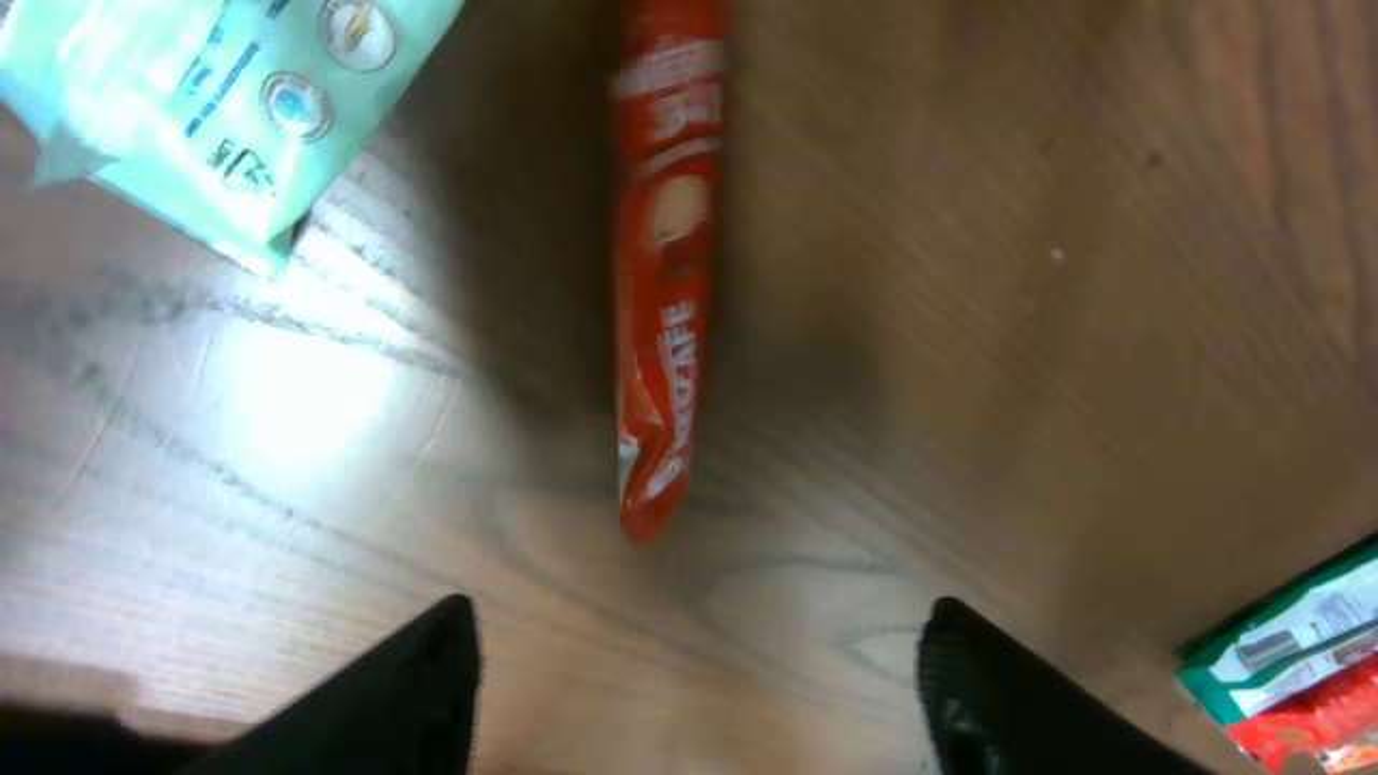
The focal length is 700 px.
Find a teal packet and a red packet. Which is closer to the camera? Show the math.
Teal packet: at (207, 104), depth ≈ 12.4 cm
Red packet: at (668, 93), depth ≈ 14.8 cm
Comparison: 12.4 < 14.8
Closer to the camera: teal packet
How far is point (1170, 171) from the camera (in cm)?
20.4
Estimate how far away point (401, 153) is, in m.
0.155
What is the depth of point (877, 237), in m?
0.196
